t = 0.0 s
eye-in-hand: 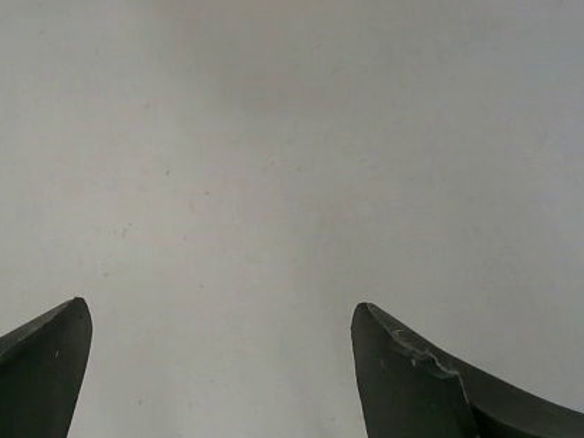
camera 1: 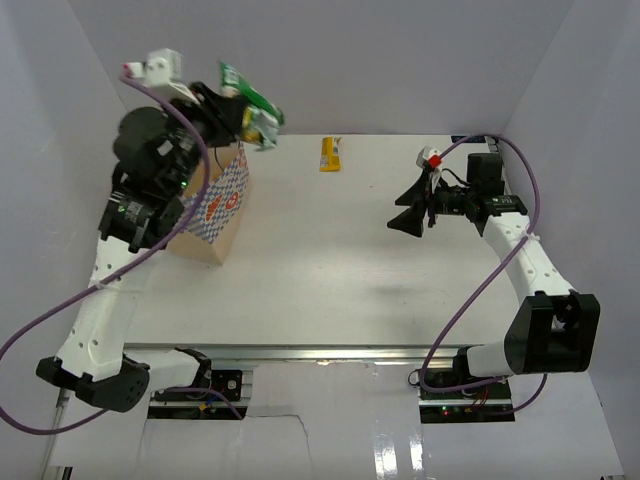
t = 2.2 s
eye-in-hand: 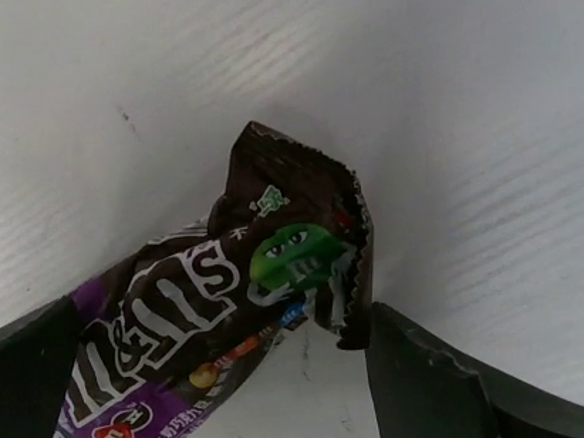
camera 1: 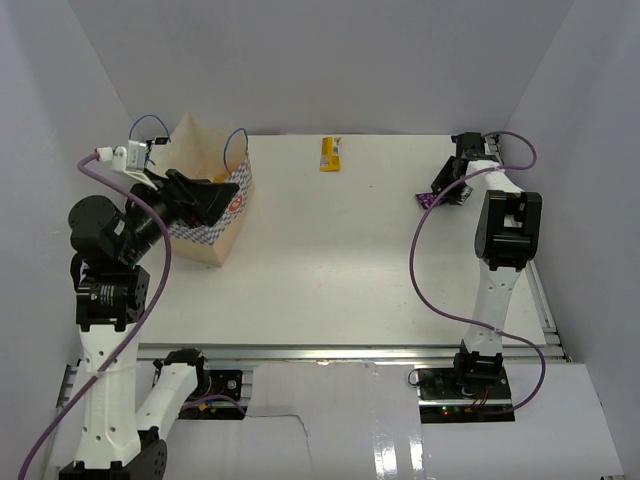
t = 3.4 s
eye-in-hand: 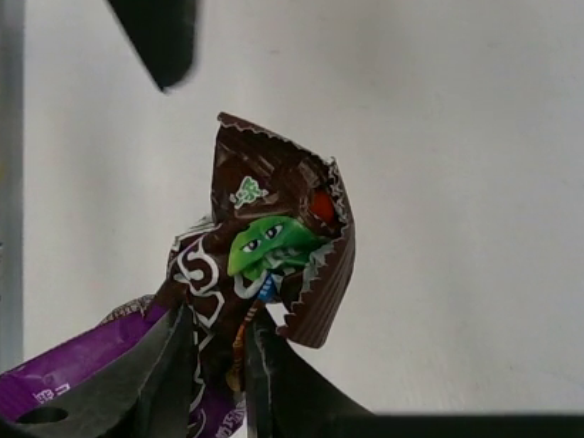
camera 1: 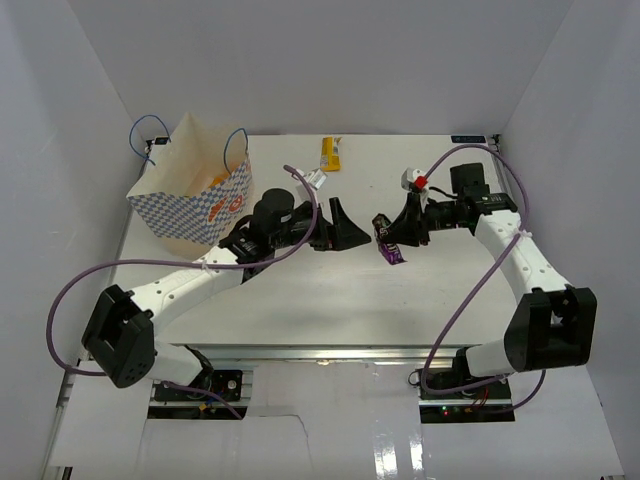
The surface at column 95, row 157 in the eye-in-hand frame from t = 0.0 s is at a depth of 43.3 cm.
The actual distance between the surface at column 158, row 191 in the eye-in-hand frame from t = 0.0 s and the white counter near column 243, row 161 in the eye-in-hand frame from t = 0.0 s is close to 6.8 cm.
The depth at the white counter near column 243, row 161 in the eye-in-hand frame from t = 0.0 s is 41.7 cm.
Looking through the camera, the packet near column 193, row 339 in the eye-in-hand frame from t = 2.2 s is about 13.1 cm away.
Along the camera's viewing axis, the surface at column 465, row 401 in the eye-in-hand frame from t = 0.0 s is 8.4 cm out.
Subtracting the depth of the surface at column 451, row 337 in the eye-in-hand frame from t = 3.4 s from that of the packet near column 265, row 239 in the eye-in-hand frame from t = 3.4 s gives -21.3 cm.
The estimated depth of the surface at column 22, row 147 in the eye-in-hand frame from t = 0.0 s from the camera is 44.6 cm.
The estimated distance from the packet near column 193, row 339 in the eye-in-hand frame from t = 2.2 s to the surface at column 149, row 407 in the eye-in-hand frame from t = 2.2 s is 2.7 cm.
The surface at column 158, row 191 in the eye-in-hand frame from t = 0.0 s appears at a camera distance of 41.4 cm.
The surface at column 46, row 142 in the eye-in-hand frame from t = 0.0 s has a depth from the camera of 44.5 cm.
